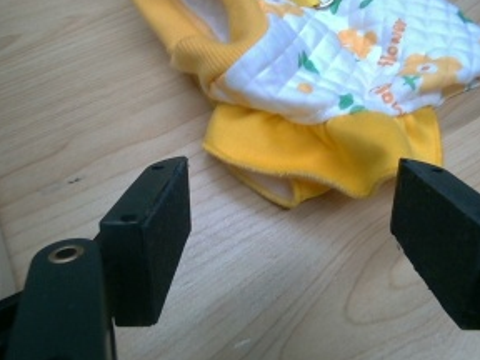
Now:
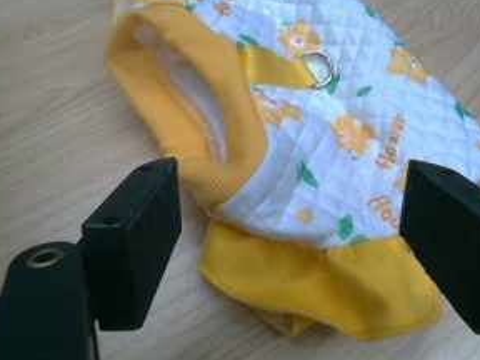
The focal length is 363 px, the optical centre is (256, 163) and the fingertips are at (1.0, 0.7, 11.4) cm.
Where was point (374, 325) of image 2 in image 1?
[372, 179]
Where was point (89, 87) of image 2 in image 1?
[103, 14]
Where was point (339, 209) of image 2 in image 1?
[339, 89]
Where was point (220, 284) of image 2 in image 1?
[221, 154]
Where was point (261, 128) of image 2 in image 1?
[262, 15]
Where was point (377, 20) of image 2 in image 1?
out of view
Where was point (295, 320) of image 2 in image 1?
[295, 189]
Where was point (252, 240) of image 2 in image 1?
[254, 116]
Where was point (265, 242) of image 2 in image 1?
[268, 117]
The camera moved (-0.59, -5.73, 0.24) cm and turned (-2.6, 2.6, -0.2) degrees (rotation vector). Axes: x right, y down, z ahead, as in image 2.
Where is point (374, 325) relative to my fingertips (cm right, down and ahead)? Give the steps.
Same point in image 1: (372, 179)
Lens distortion: small
Corrected for the turn = (372, 179) rotated by (2.6, -2.6, 0.2) degrees = (354, 163)
Parallax in y = 163 − 325 = -162 px
Pixels from centre = 163 − 163 = 0 px
Depth = (focal length × move down − pixels from centre × move ahead) ÷ parallax = (363 × (-5.73) − 0 × 0.24) ÷ (-162) = (-2079.99 − 0) ÷ (-162) = -2079.99 ÷ (-162) = 12.8 cm
Right of the camera = (x − centre x) × depth ÷ focal length = (374 − 256) × 12.8 ÷ 363 = 4.2 cm
Down from the camera = (y − centre y) × depth ÷ focal length = (325 − 163) × 12.8 ÷ 363 = 5.7 cm
Offset = (right, down, depth) − fingertips = (4.2, 5.7, 12.8) − (1.0, 0.7, 11.4) = (3.2, 5.0, 1.4) cm
Would the fingertips close on that exact spot? no
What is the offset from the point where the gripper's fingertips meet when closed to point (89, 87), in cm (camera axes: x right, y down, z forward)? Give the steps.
Same point in image 1: (103, 14)
Lens distortion: small
Corrected for the turn = (103, 14) rotated by (2.6, -2.6, 0.2) degrees = (80, -10)
Parallax in y = -10 − 87 = -97 px
Pixels from centre = -10 − 163 = -173 px
Depth = (focal length × move down − pixels from centre × move ahead) ÷ parallax = (363 × (-5.73) − (-173) × 0.24) ÷ (-97) = (-2079.99 − (-41.52)) ÷ (-97) = -2038.47 ÷ (-97) = 21.0 cm
Right of the camera = (x − centre x) × depth ÷ focal length = (89 − 256) × 21.0 ÷ 363 = -9.7 cm
Down from the camera = (y − centre y) × depth ÷ focal length = (87 − 163) × 21.0 ÷ 363 = -4.4 cm
Offset = (right, down, depth) − fingertips = (-9.7, -4.4, 21.0) − (1.0, 0.7, 11.4) = (-10.7, -5.1, 9.6) cm
Would the fingertips close on that exact spot? no
